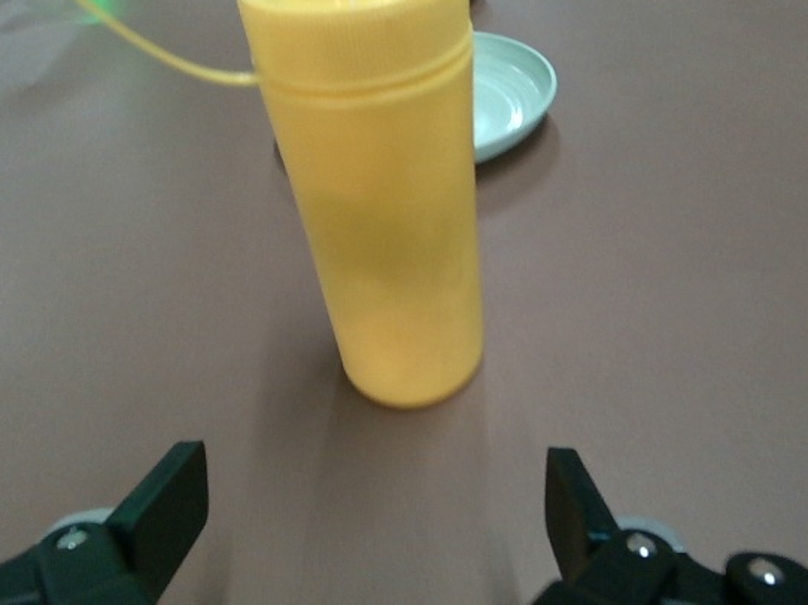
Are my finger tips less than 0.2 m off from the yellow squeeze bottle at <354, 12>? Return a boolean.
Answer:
True
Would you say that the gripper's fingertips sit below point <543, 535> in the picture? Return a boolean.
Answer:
False
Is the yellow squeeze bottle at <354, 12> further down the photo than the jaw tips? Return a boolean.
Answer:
False
